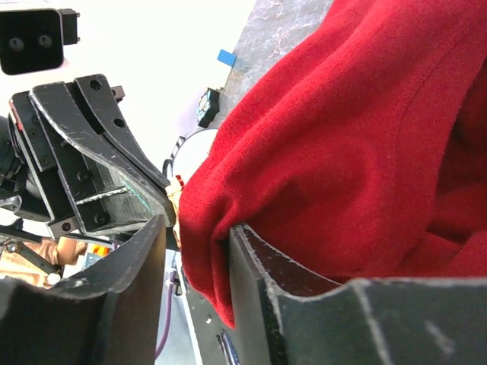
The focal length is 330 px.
- the garment at (363,163) left or right of hand: right
